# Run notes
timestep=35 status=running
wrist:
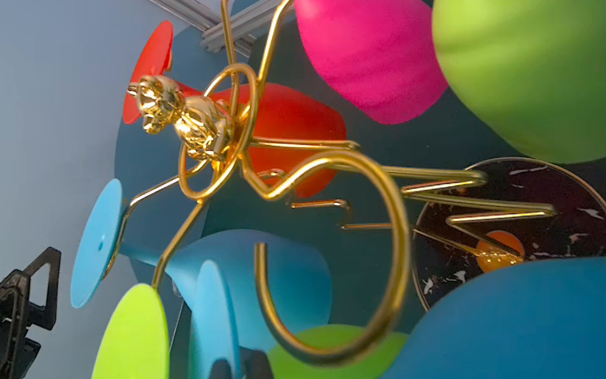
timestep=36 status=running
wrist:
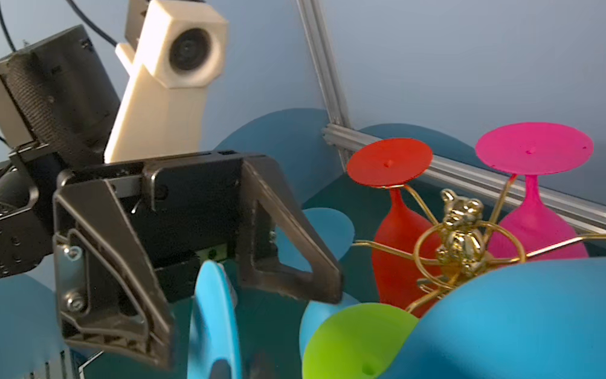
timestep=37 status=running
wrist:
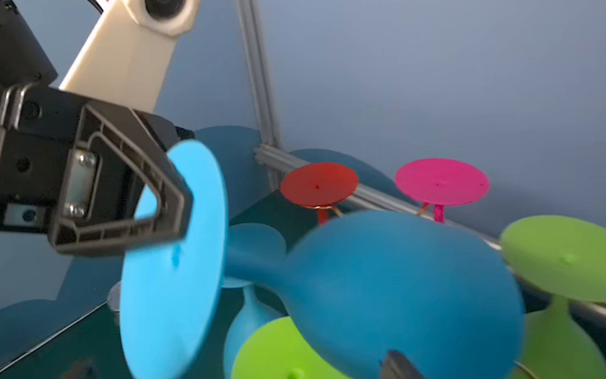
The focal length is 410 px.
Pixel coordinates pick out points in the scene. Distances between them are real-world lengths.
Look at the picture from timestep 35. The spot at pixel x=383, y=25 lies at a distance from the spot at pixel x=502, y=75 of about 97 mm.
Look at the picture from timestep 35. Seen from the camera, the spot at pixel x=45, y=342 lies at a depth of 664 mm.
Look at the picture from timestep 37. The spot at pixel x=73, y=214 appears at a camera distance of 171 mm.
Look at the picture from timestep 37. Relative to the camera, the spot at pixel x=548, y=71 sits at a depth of 535 mm.
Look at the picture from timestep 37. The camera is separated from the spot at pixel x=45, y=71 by 213 mm.
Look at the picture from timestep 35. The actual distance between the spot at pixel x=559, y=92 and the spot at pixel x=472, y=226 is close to 216 mm.
